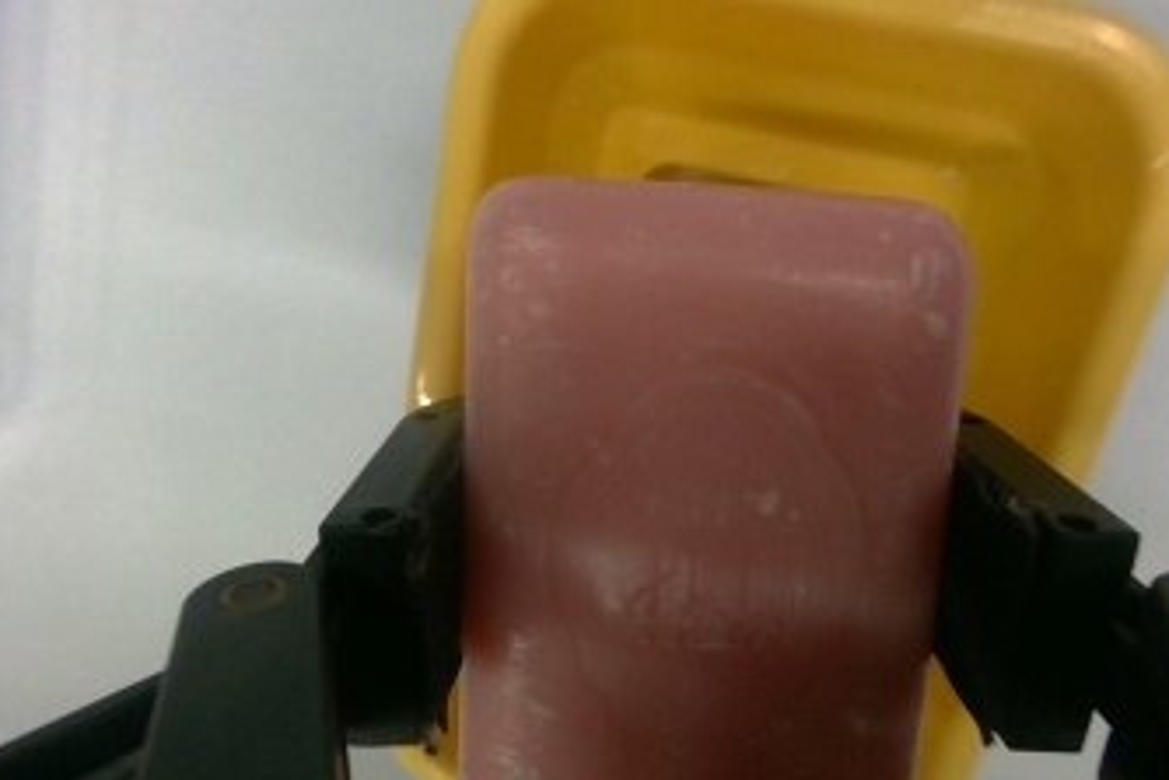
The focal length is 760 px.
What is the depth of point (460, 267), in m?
0.102
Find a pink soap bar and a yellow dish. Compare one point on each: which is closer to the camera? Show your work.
Pink soap bar: at (719, 323), depth ≈ 6.2 cm
Yellow dish: at (1002, 110), depth ≈ 10.1 cm
Depths: 6.2 < 10.1
Closer to the camera: pink soap bar
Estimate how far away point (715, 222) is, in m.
0.063
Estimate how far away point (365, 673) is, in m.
0.067
